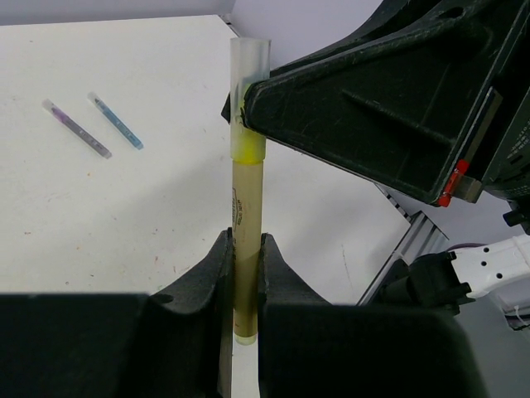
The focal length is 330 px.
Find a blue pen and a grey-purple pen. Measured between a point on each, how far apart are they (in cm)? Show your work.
Blue pen: pixel (93, 97), depth ≈ 51.0 cm
Grey-purple pen: pixel (50, 107), depth ≈ 46.7 cm
Gap across the image ≈ 4.8 cm
Depth gap = 51.0 - 46.7 = 4.3 cm
Distance = √(gap across the image² + depth gap²) = √(4.8² + 4.3²) = 6.4 cm
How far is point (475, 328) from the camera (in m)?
0.646
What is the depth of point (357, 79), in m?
0.108
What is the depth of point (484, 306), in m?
0.696
